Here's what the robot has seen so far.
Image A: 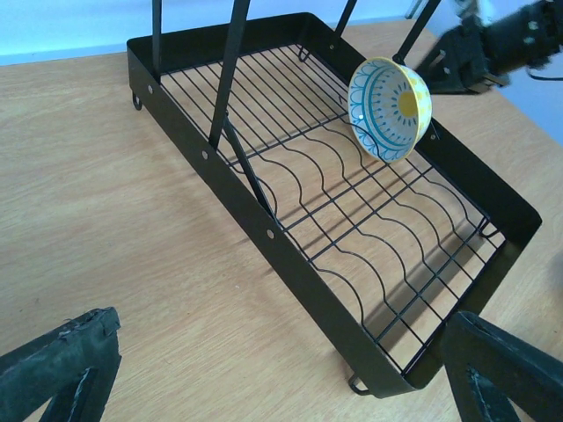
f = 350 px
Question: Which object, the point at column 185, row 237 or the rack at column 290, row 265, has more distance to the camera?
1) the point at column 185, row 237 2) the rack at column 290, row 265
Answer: 1

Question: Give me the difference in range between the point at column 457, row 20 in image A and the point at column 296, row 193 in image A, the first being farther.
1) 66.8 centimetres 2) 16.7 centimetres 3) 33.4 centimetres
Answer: 3

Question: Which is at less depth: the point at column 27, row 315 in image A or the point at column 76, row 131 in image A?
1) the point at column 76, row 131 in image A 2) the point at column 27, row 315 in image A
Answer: 2

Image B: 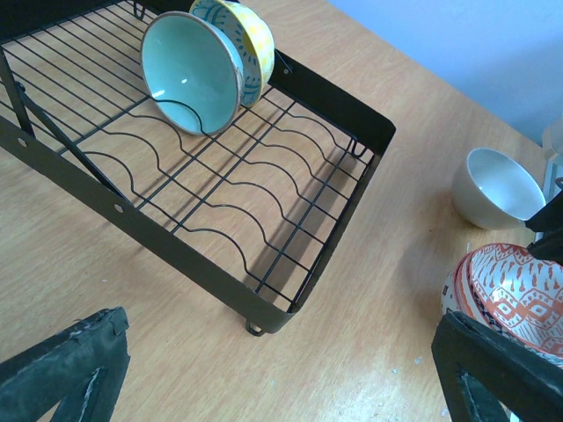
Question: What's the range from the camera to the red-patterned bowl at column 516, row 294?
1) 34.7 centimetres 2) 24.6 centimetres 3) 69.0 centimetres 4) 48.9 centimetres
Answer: 1

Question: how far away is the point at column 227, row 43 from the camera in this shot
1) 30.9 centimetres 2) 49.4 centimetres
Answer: 1

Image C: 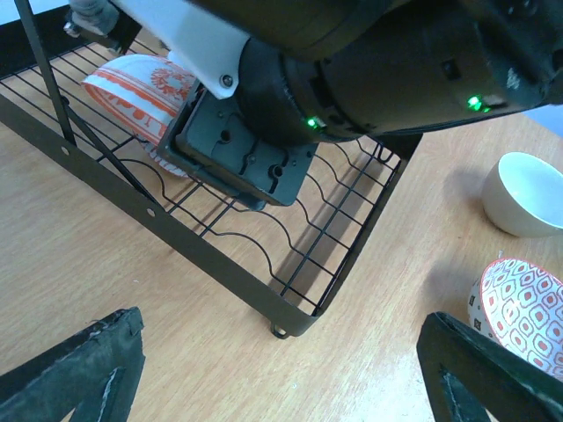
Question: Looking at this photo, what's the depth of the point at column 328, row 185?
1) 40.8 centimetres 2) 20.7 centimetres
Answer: 1

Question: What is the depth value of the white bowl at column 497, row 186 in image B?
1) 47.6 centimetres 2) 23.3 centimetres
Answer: 1

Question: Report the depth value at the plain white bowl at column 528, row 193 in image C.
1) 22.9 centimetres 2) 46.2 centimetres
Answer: 2

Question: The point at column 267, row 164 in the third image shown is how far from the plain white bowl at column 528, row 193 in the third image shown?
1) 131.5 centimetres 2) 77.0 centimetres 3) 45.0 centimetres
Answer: 3

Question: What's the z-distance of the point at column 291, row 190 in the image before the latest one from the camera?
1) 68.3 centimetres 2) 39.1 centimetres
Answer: 2

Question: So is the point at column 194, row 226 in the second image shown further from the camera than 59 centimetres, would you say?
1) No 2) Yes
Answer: 1

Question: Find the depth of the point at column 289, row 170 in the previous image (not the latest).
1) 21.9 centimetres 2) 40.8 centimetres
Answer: 2

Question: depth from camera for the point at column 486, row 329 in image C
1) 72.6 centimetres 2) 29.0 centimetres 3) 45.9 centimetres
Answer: 2

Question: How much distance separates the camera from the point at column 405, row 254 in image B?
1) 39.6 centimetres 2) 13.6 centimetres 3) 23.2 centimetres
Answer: 1

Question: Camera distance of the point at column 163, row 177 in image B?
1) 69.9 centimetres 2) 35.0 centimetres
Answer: 2

